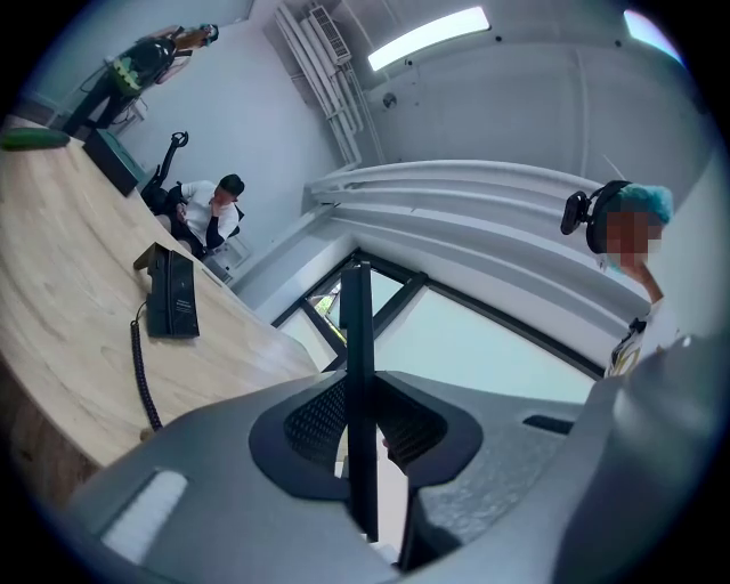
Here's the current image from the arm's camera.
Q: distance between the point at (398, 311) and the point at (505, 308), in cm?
75
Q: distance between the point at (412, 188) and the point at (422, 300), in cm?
86
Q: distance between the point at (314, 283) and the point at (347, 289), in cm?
178
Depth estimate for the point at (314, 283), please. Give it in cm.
181
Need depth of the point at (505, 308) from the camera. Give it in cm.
94
